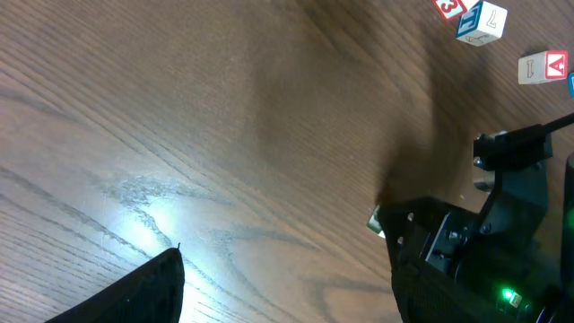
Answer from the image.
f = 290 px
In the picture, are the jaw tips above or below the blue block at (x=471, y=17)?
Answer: below
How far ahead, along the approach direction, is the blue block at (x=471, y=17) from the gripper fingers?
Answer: 261mm
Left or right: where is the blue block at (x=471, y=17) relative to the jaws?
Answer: right
